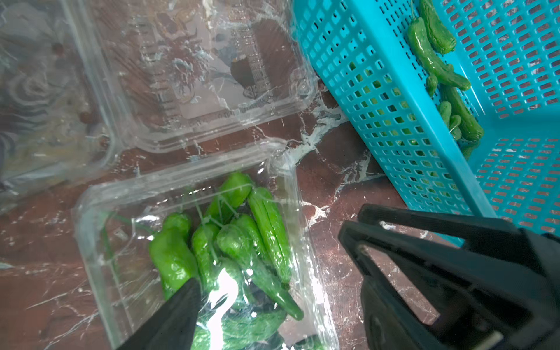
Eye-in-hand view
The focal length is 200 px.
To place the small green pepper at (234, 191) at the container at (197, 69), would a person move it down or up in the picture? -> up
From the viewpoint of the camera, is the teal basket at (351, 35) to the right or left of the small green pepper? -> right
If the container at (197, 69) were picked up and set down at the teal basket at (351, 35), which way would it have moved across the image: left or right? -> right
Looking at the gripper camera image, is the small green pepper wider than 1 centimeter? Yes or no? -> yes
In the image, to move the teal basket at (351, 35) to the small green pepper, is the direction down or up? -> down
